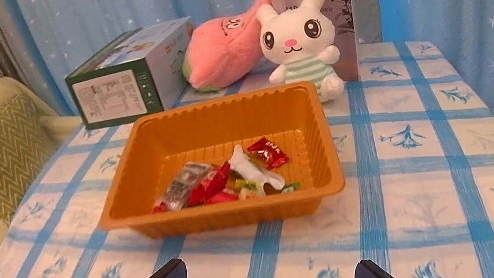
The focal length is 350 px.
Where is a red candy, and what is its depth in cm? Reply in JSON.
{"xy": [262, 148], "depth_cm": 46.9}
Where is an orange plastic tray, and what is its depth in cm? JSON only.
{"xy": [283, 114], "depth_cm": 49.6}
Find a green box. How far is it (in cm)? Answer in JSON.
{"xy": [135, 78], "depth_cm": 58.3}
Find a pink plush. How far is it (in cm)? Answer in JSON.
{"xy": [223, 50], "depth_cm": 60.3}
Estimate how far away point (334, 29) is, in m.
0.507
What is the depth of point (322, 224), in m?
0.385
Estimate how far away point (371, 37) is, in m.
0.743
